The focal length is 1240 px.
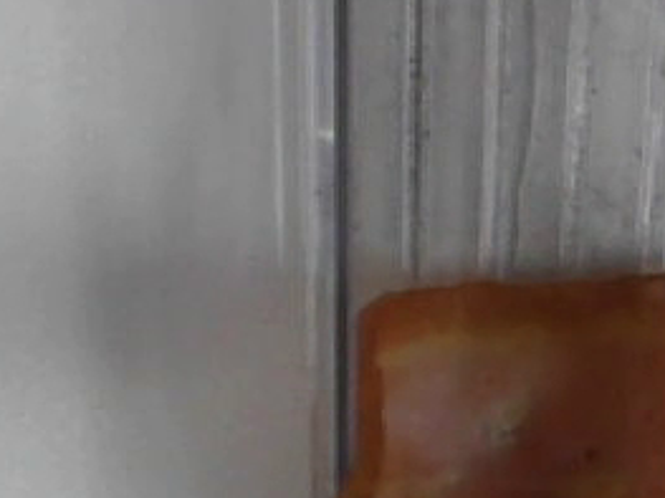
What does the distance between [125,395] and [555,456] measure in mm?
59

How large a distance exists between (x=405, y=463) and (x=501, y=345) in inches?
0.81

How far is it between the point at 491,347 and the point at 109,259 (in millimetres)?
51

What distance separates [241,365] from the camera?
0.167 meters

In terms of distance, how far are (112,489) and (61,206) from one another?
1.53 inches

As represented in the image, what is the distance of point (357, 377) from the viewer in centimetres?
16.8

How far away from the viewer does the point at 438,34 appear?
16.1 centimetres

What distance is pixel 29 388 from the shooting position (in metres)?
0.164

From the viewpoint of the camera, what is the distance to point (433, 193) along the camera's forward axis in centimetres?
16.5

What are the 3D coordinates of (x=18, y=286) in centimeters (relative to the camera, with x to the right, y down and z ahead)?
(-4.0, 0.5, 16.2)

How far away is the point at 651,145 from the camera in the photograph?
16.7cm

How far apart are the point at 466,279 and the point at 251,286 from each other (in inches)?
1.14

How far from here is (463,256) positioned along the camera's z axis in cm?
16.7

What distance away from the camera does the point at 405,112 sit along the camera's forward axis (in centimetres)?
16.2

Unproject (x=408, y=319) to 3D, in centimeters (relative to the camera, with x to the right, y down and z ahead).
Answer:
(1.0, 0.9, 16.3)

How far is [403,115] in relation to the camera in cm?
16.2

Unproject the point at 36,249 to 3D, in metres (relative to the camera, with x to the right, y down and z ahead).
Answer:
(-0.037, 0.000, 0.161)

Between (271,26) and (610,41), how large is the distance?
44mm
